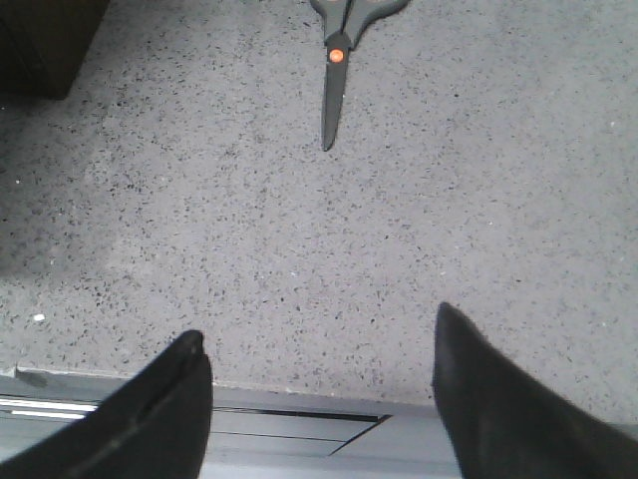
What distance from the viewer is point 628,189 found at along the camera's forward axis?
32.9 cm

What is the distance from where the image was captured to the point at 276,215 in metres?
0.30

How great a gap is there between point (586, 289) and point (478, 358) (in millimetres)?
236

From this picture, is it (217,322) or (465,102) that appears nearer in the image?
(217,322)

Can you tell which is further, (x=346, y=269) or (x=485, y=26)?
(x=485, y=26)

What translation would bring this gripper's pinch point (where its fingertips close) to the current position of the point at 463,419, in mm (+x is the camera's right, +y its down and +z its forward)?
(26, 6, -18)

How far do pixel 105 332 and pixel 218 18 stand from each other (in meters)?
0.24

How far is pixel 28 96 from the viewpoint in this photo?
1.053ft

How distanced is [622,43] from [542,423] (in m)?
0.43

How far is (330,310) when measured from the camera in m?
0.27

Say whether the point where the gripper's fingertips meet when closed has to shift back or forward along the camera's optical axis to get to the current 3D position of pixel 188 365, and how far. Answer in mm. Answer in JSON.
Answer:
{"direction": "back", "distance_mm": 19}

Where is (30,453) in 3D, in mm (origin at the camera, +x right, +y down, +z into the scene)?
(-40, 31, 68)

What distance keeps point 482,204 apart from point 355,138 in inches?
3.67

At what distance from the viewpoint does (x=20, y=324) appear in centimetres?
25.4

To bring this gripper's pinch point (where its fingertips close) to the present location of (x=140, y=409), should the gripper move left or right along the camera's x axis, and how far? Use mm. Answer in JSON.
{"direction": "left", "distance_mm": 31}

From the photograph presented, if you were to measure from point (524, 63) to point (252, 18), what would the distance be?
0.21m

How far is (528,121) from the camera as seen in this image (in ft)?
1.15

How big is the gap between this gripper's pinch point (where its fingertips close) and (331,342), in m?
0.15

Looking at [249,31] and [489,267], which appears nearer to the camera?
[489,267]

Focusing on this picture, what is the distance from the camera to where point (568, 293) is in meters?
0.29

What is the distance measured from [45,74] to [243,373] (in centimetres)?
21.7

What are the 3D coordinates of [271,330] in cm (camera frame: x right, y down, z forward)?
(-2.4, 5.5, 26.4)

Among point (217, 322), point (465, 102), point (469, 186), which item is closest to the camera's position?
point (217, 322)

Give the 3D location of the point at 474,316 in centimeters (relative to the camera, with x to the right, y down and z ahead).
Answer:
(8.9, 5.0, 27.7)

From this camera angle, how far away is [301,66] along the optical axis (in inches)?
14.07

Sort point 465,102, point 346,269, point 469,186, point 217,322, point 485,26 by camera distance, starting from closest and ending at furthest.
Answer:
1. point 217,322
2. point 346,269
3. point 469,186
4. point 465,102
5. point 485,26

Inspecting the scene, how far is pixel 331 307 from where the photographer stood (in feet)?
0.89
